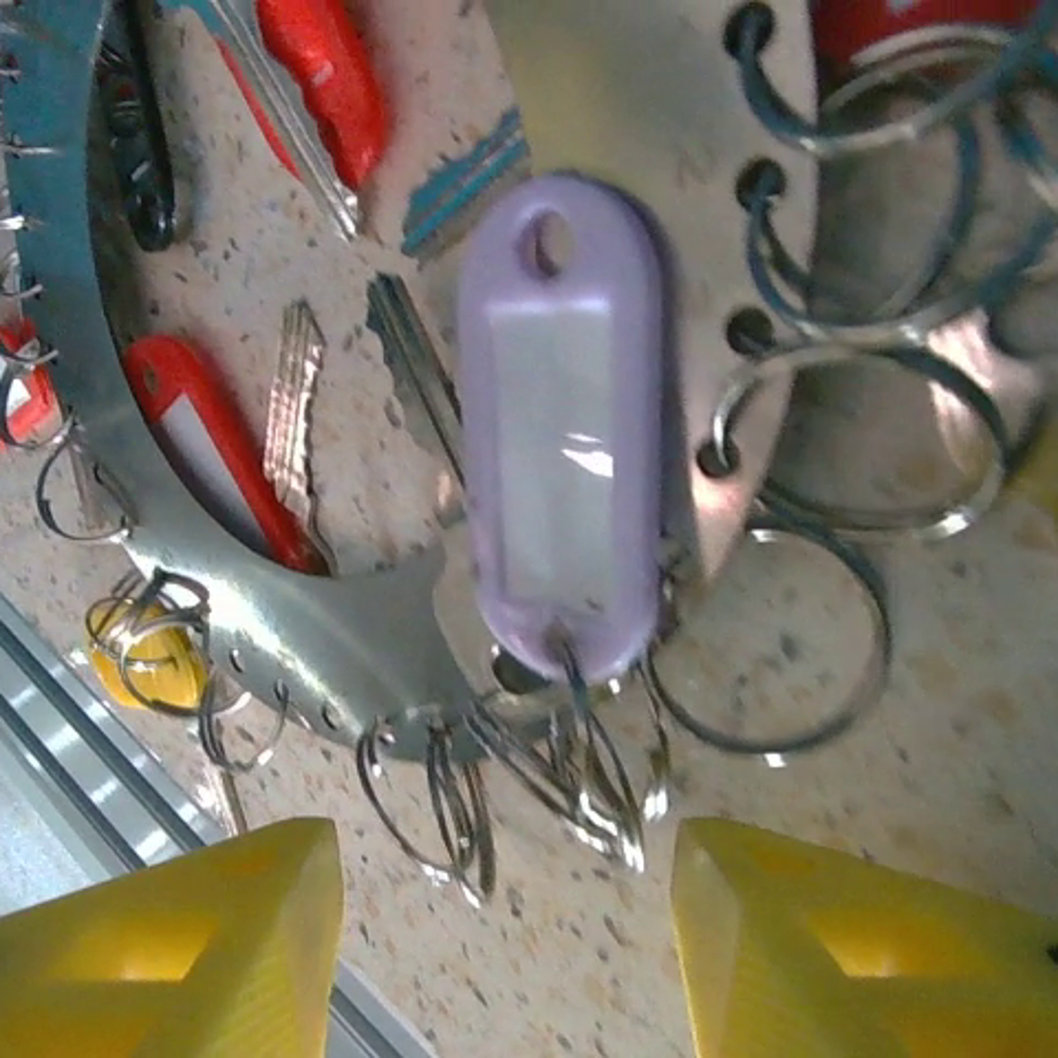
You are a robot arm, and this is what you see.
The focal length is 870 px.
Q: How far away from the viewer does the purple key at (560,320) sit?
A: Depth: 8.0 cm.
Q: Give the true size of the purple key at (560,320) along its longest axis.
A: Estimated 4.9 cm.
